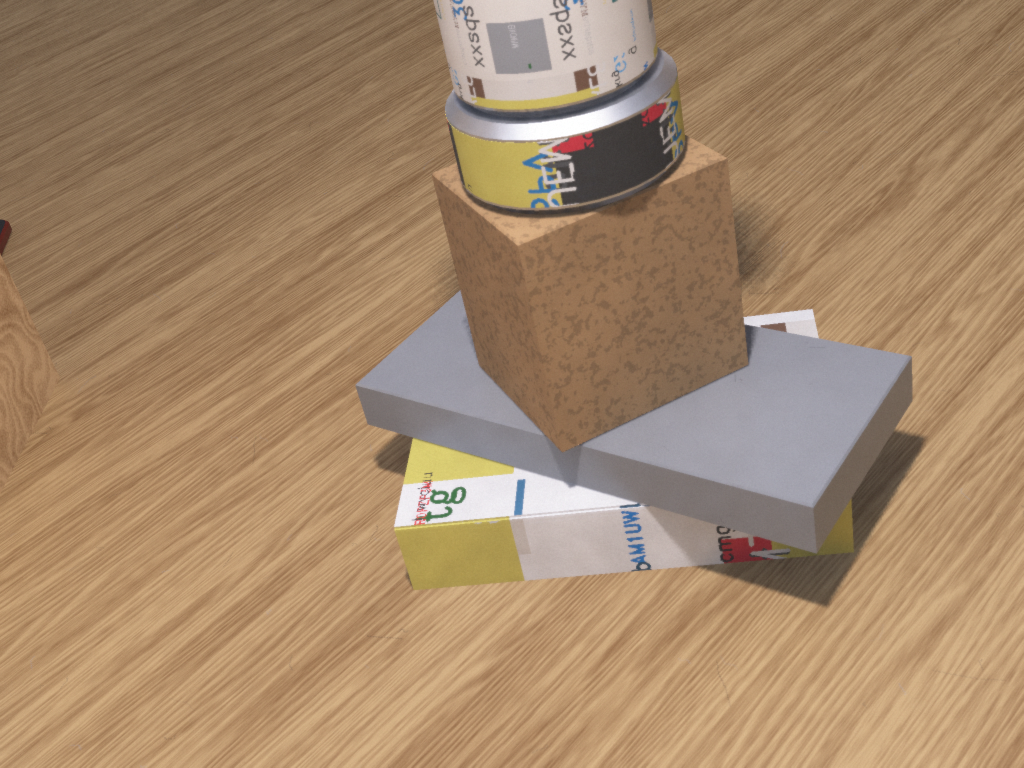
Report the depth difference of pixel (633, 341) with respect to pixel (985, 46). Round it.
-0.37 m
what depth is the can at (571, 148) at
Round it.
0.43 m
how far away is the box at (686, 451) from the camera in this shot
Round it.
0.48 m
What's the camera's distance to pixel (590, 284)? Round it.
0.46 m
